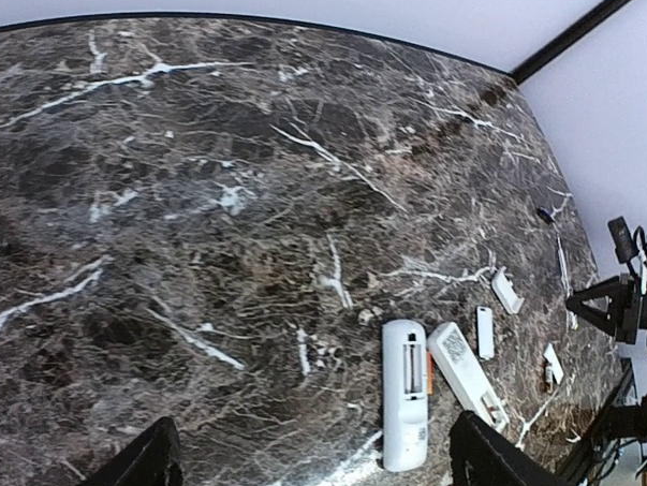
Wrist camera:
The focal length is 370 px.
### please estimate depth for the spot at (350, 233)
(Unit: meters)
Depth: 0.356m.

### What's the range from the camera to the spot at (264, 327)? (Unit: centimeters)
The camera is 28.8cm from the spot at (264, 327).

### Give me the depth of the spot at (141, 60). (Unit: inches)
Estimated at 12.2in.

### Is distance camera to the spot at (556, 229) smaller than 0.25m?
Nope.

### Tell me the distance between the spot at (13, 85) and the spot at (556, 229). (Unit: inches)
The distance is about 31.3in.

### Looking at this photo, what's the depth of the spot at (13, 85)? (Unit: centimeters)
I'd estimate 23.9cm.

